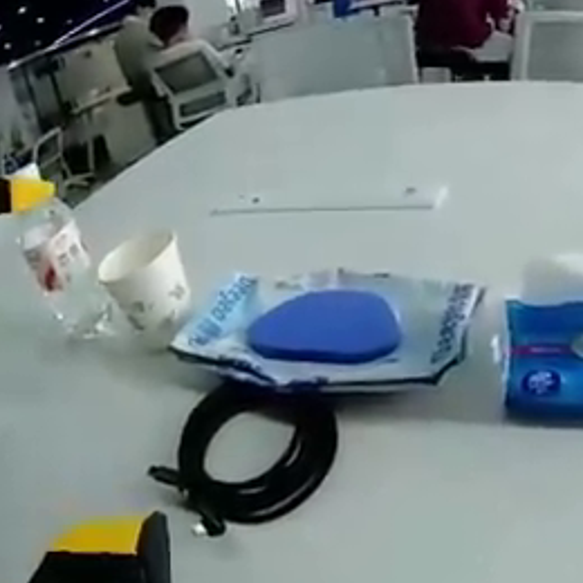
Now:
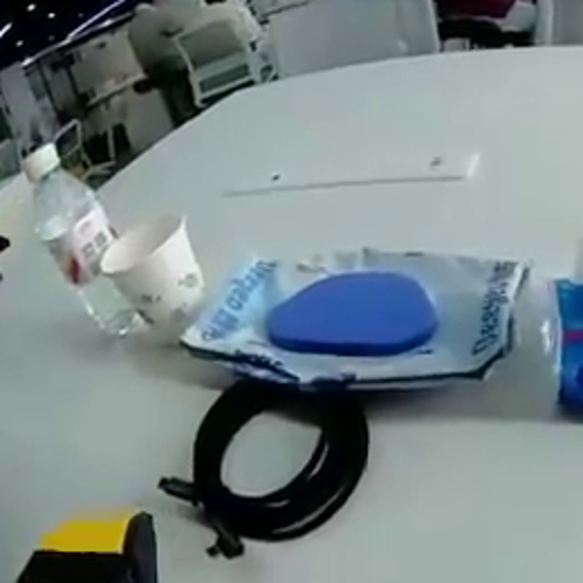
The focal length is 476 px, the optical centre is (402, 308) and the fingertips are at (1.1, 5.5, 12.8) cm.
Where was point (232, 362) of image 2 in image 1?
[216, 365]
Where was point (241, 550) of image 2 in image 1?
[222, 530]
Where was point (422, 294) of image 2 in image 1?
[389, 311]
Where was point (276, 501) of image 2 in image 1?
[254, 487]
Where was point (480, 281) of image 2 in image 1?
[442, 300]
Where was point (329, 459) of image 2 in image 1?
[302, 452]
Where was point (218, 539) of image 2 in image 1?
[202, 520]
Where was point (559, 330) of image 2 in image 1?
[507, 344]
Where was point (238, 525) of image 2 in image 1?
[221, 509]
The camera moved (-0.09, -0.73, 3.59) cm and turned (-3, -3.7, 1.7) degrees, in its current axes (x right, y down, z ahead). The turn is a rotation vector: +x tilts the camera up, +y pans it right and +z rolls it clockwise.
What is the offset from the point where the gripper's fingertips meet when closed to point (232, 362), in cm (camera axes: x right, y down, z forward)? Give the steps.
In image 1: (216, 365)
Lens distortion: too large to triangulate
Estimated depth: about 29.5 cm
Right of the camera: about -11.1 cm
Down from the camera: about 3.5 cm
Offset = (right, down, depth) - fingertips = (-11.1, 3.5, 29.5) - (1.1, 5.5, 12.8) = (-12.2, -2.0, 16.7) cm
Between the fingers? no
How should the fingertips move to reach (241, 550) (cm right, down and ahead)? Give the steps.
In image 1: (222, 530)
Lens distortion: large, but it mostly cancels out here
Corrected for the turn = (222, 530) rotated by (3, 3.7, -1.7) degrees = (266, 501)
Disparity in y = 501 - 550 = -49 px
Pixels from centre = 501 - 308 = 193 px
Depth = (focal length * move down - pixels from centre * move ahead) / disparity = (476 * (-0.73) - 193 * 3.59) / (-49) = (-347.48 - 692.87) / (-49) = -1040.35 / (-49) = 21.2 cm
Right of the camera: about -8.3 cm
Down from the camera: about 12.5 cm
Offset = (right, down, depth) - fingertips = (-8.3, 12.5, 21.2) - (1.1, 5.5, 12.8) = (-9.4, 7.0, 8.4) cm
Between the fingers? no
